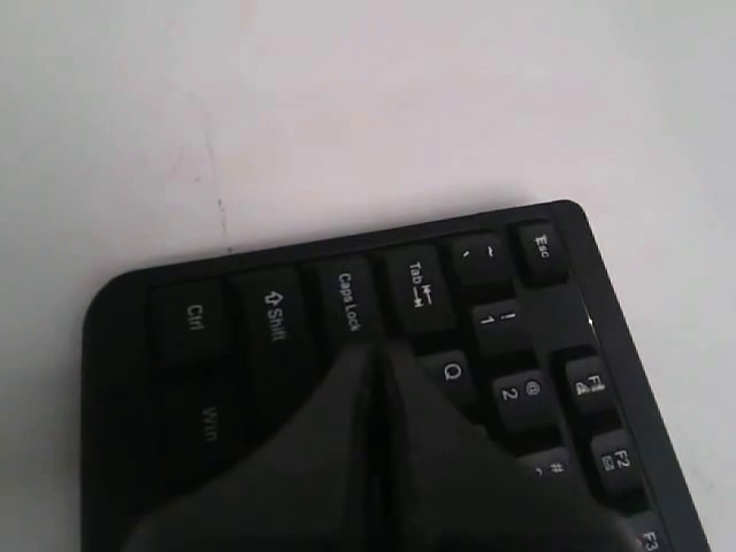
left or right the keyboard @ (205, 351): Left.
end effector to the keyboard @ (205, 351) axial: 1.6 centimeters.
